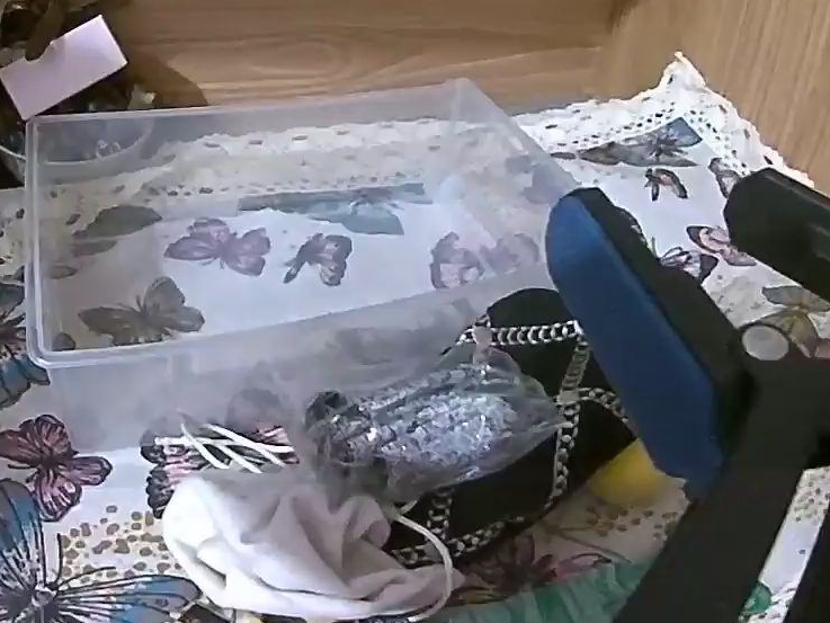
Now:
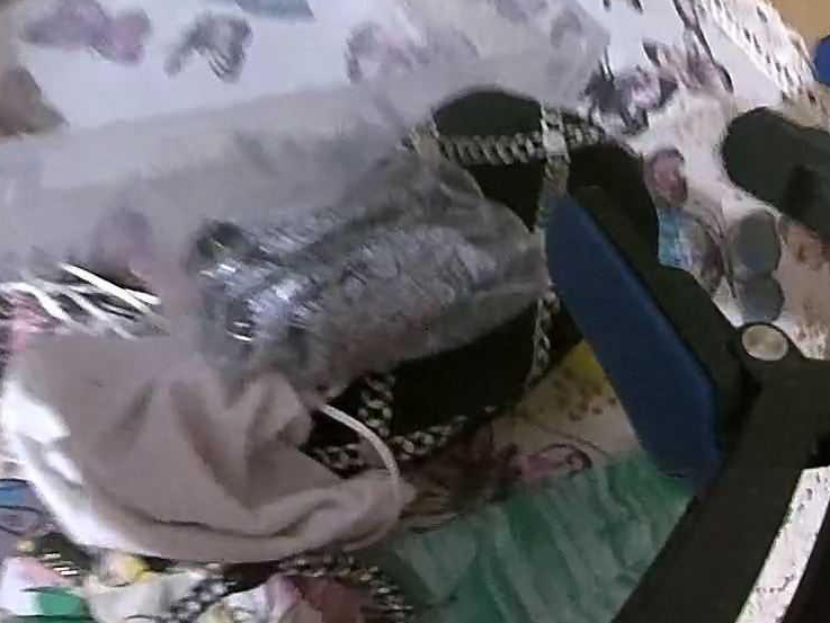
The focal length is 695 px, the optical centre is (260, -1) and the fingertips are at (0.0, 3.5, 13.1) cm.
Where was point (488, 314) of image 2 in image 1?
[519, 447]
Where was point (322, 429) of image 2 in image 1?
[398, 534]
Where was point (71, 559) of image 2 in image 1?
out of view
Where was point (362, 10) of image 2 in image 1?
[443, 223]
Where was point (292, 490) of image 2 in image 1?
[375, 570]
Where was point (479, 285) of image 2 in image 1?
[512, 430]
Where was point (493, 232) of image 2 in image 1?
[522, 395]
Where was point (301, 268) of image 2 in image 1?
[382, 420]
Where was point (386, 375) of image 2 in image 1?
[446, 498]
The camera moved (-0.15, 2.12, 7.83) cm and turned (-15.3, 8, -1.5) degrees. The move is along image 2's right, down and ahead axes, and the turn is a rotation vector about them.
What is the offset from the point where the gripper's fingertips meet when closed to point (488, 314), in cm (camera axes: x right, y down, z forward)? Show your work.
Same point in image 1: (519, 447)
Lens distortion: too large to triangulate
Estimated depth ≈ 14.5 cm
Right of the camera ≈ 5.3 cm
Down from the camera ≈ 7.4 cm
From the fingertips = (right, down, depth) - fingertips = (5.3, 7.4, 14.5) - (0.0, 3.5, 13.1) = (5.3, 3.9, 1.4) cm
Is that point where the fingertips would close? no
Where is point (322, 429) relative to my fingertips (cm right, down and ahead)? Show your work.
Same point in image 1: (398, 534)
Lens distortion: too large to triangulate
Estimated depth ≈ 14.7 cm
Right of the camera ≈ 1.5 cm
Down from the camera ≈ 10.6 cm
From the fingertips = (right, down, depth) - fingertips = (1.5, 10.6, 14.7) - (0.0, 3.5, 13.1) = (1.5, 7.1, 1.6) cm
Is that point where the fingertips would close? no
